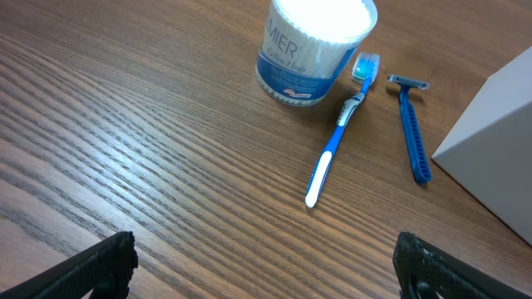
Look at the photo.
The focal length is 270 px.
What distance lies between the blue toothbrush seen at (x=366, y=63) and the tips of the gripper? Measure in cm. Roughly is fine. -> 25 centimetres.
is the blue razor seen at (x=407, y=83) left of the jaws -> No.
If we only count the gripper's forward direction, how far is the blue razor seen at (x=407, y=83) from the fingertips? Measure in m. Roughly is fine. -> 0.20 metres.
